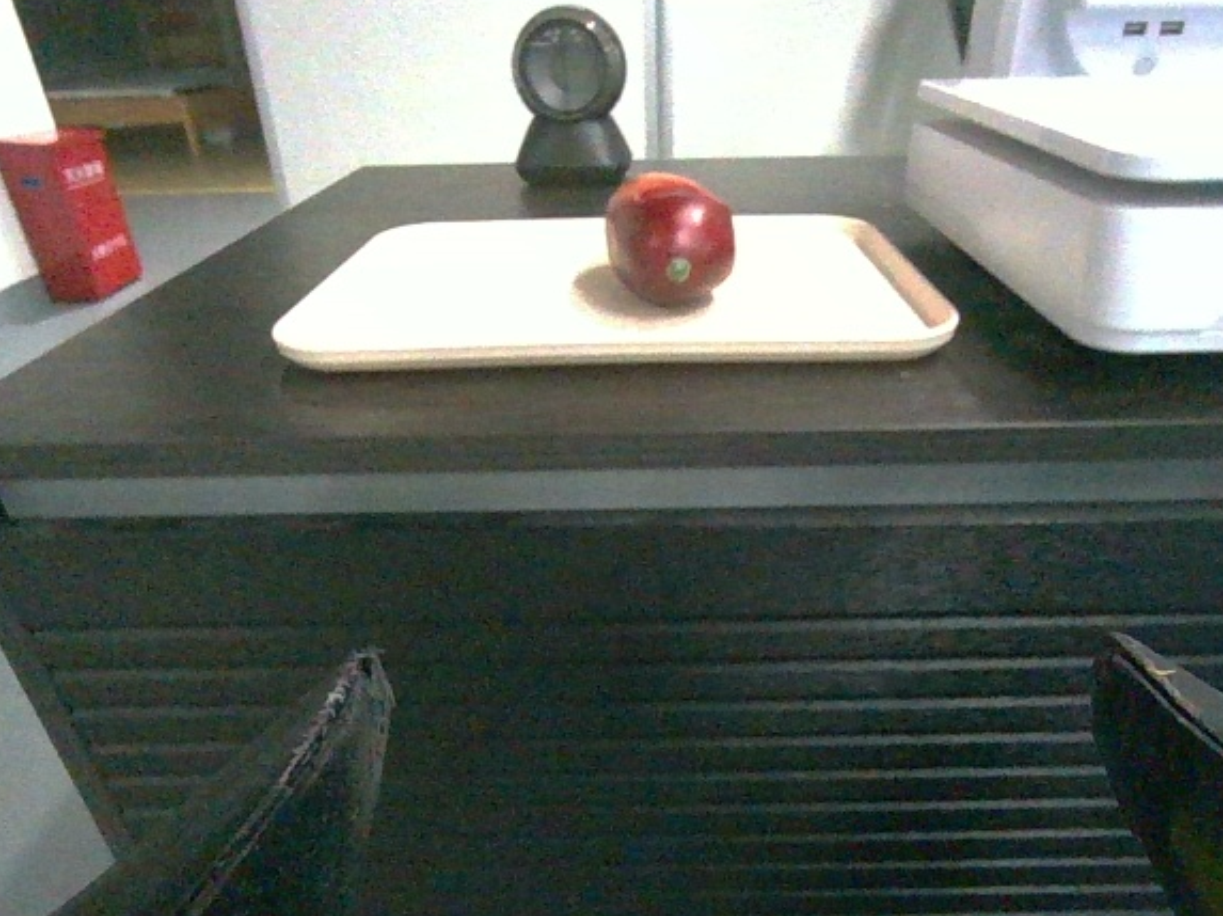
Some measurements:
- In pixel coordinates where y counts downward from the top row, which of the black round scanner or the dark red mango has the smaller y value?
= the black round scanner
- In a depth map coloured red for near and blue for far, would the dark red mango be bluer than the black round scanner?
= no
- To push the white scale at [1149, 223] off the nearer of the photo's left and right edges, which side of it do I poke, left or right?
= left
